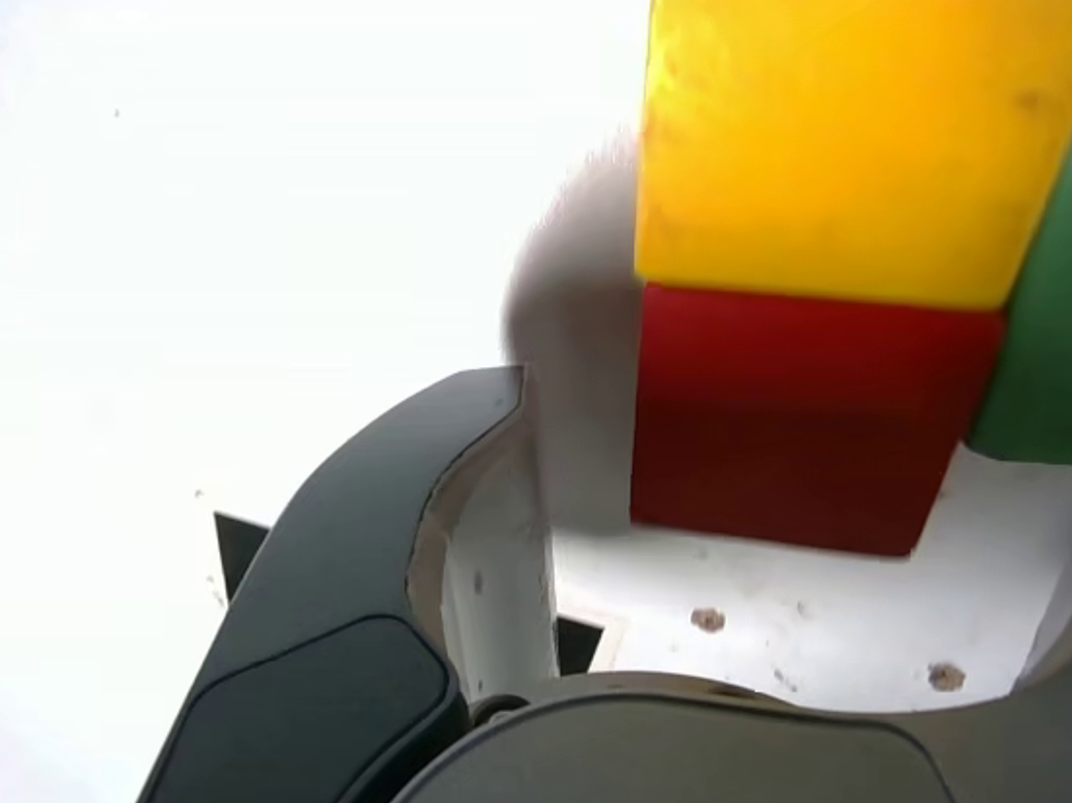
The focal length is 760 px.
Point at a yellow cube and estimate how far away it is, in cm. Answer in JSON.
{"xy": [855, 137], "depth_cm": 7.5}
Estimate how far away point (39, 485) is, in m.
0.213
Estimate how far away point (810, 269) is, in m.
0.084
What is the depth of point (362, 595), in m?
0.078
